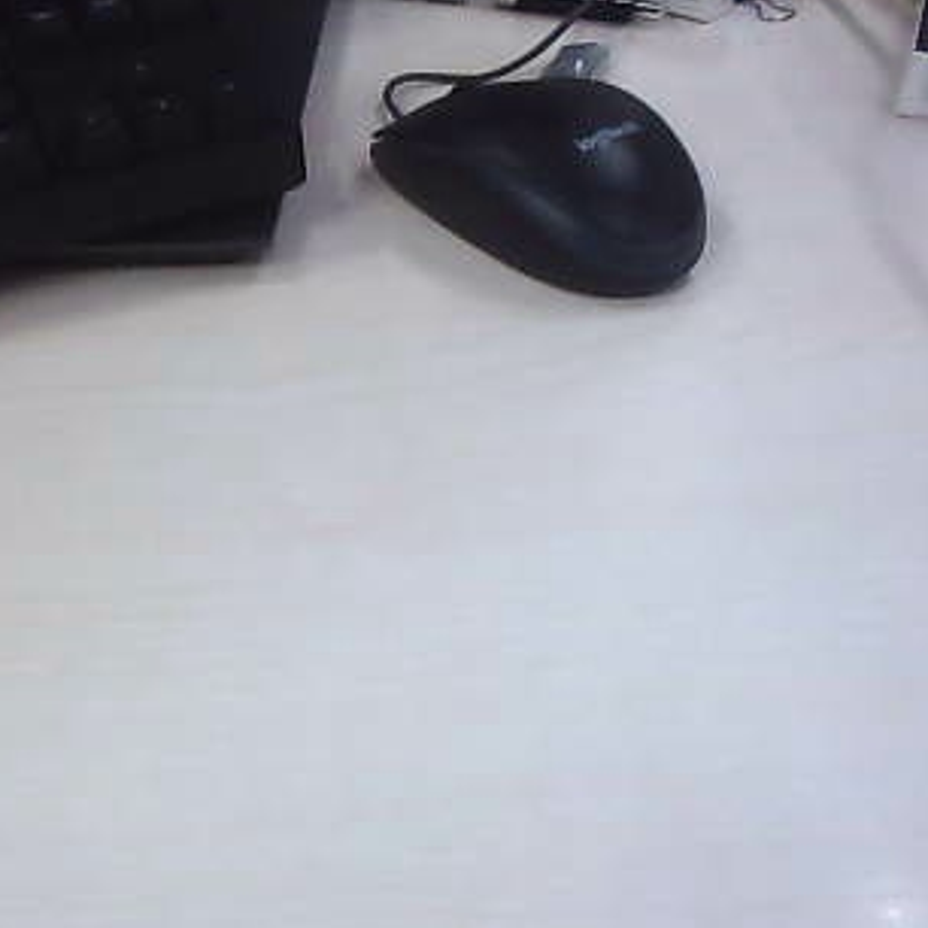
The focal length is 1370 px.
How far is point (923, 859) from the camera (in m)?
0.234
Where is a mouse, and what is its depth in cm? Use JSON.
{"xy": [544, 183], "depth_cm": 36.1}
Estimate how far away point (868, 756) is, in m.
0.250
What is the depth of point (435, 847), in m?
0.240
